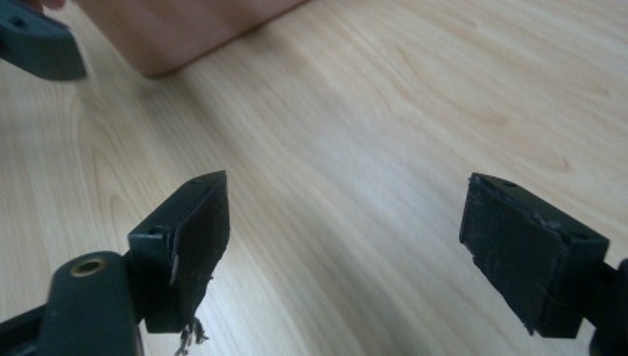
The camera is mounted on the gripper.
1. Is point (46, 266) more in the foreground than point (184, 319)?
Nope.
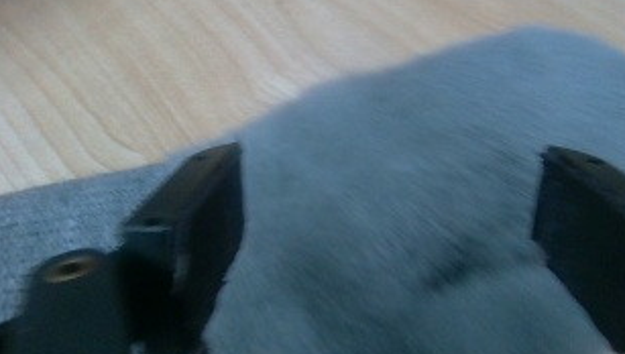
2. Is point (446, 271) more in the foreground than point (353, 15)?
Yep.
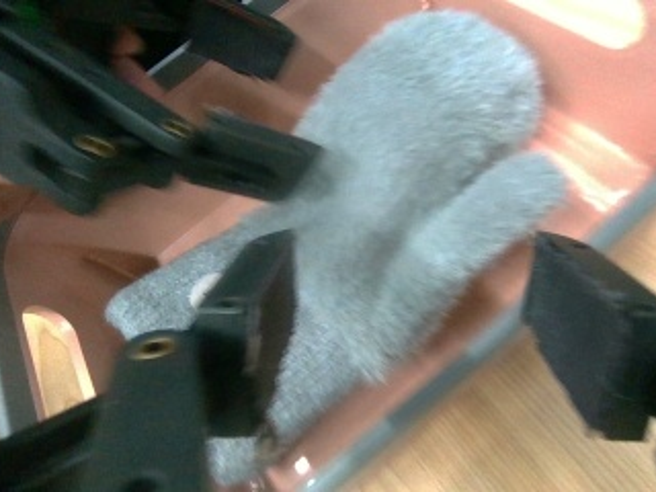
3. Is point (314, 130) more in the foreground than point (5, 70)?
Nope.
